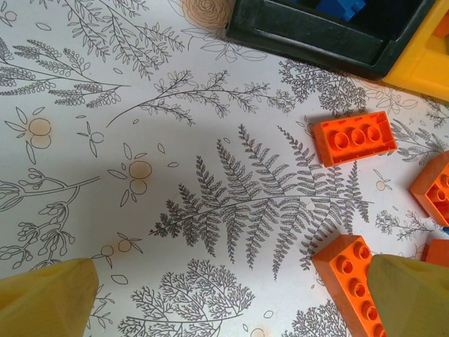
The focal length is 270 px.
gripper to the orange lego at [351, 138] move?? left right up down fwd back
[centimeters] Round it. 9 to the right, 1 up, 12 forward
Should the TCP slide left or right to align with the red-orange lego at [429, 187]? right
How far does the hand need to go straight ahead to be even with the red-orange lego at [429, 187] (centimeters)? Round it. 11
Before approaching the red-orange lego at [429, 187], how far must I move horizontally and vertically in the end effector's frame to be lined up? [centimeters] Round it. 15 to the right, 3 down
